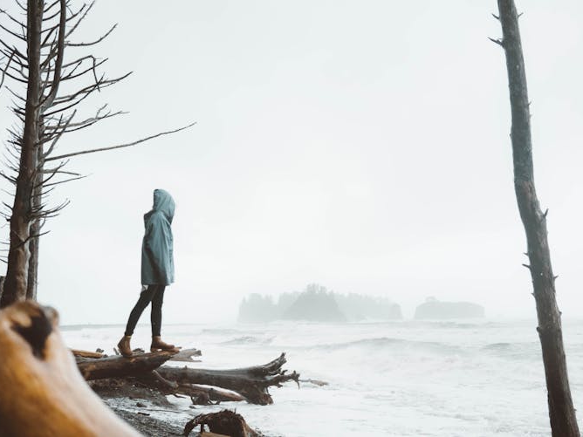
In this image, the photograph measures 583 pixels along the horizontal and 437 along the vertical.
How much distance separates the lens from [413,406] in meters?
11.1

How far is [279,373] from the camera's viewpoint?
375 inches

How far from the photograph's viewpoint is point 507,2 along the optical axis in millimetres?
5791

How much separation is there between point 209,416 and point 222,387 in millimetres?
4478

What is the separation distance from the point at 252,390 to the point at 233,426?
4.53m

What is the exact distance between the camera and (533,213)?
18.0 feet

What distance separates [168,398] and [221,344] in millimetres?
29465

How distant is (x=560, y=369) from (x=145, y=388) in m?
7.10

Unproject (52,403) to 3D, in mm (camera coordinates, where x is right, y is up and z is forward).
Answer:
(-350, -271, 696)

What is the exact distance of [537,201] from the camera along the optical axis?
18.2 feet

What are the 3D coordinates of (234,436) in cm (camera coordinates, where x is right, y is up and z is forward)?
(-60, -230, 498)

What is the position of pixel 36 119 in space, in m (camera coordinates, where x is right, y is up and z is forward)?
(-2.47, 0.96, 4.59)

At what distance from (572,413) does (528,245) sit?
6.12 feet

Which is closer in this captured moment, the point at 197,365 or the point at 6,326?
the point at 6,326

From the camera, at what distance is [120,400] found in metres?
8.08

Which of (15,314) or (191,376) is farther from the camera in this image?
(191,376)

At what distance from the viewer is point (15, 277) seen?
4506 mm

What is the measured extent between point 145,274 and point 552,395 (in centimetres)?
497

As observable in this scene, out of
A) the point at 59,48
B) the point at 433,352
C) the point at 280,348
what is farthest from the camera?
the point at 280,348

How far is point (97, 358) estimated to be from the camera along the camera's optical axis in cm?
762

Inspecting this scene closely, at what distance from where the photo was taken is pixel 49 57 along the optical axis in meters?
5.13

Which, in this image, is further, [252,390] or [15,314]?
[252,390]

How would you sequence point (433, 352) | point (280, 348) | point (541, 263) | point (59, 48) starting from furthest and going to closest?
point (280, 348)
point (433, 352)
point (541, 263)
point (59, 48)
